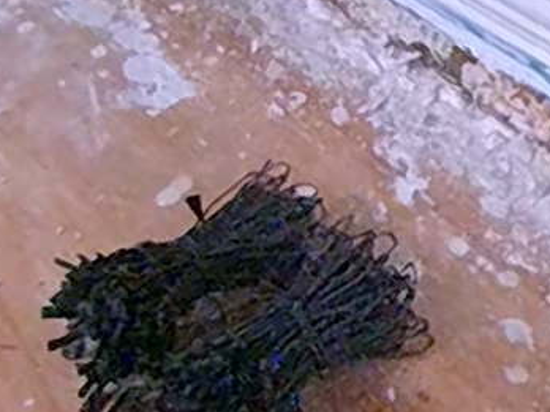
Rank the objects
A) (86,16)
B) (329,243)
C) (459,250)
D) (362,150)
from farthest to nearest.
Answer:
(86,16)
(362,150)
(459,250)
(329,243)

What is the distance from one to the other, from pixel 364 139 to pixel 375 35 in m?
0.109

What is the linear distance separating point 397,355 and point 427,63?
24.2cm

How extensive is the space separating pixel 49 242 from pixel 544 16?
0.363 m

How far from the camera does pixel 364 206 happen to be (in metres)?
0.583

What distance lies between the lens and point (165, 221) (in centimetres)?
58.0

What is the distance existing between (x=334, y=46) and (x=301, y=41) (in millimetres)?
26

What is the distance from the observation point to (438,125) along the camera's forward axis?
0.631 meters

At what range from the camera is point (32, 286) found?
54.4 centimetres

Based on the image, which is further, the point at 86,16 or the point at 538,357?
the point at 86,16

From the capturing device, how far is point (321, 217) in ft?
1.696

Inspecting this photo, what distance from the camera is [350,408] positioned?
49.4 cm

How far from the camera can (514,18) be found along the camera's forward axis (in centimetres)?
63.3

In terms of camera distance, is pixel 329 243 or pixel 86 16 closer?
pixel 329 243

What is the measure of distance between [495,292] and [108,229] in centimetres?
23.2

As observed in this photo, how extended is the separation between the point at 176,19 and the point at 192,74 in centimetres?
6.6

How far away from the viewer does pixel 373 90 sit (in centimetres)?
65.6

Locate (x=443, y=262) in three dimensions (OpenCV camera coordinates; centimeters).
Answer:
(10.0, 3.4, 55.4)

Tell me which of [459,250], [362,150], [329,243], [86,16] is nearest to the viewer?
[329,243]

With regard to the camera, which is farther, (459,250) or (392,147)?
(392,147)

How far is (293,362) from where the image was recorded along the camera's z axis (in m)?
0.476

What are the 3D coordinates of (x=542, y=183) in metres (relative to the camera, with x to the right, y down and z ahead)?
(0.172, -0.014, 0.590)

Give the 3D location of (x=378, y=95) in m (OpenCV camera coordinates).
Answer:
(0.073, -0.078, 0.652)
